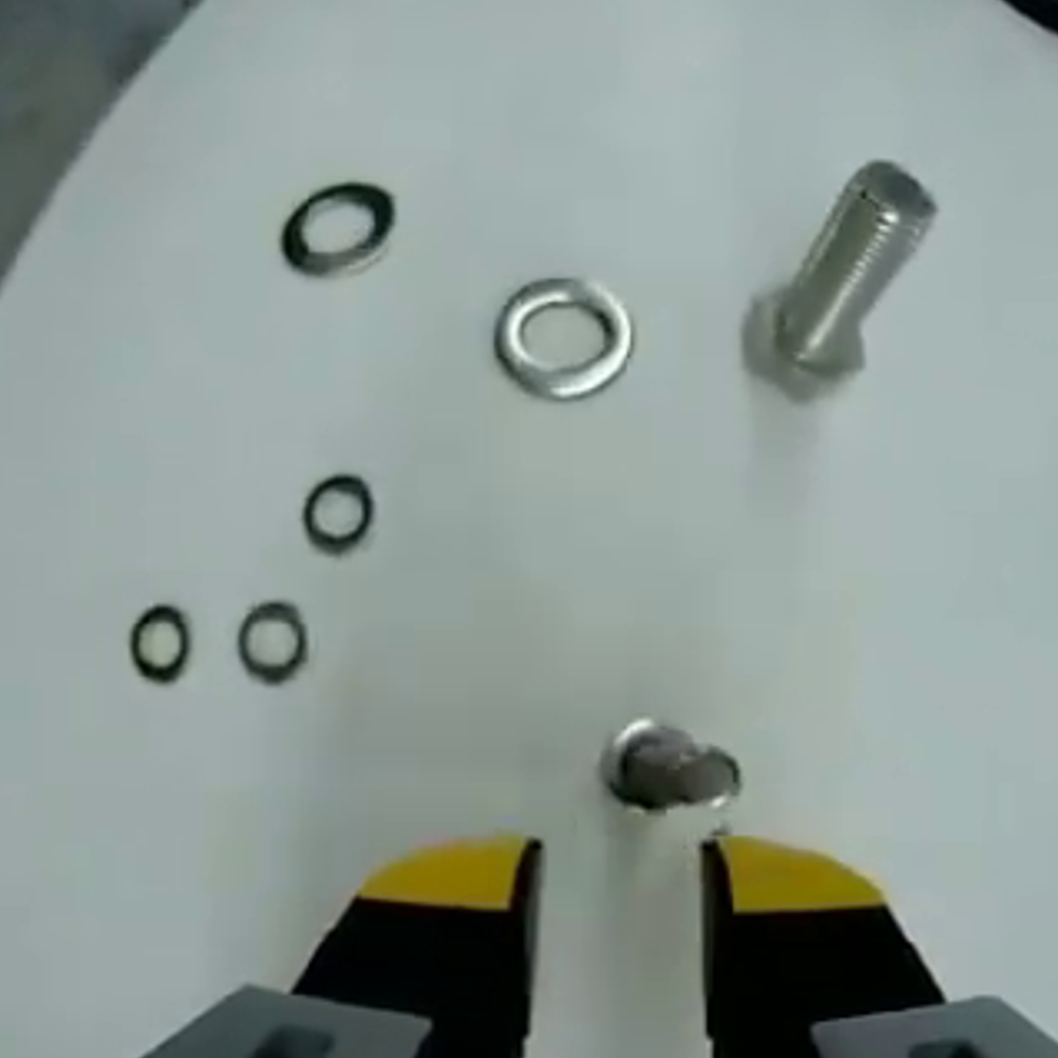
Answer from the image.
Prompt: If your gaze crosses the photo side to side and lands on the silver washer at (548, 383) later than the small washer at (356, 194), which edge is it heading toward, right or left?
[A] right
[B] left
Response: A

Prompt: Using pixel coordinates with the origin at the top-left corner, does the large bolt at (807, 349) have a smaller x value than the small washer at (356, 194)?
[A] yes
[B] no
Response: B

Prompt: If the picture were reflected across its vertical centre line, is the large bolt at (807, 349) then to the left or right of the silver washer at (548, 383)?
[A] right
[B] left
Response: B

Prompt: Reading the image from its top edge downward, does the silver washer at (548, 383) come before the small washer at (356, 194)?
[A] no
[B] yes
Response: A

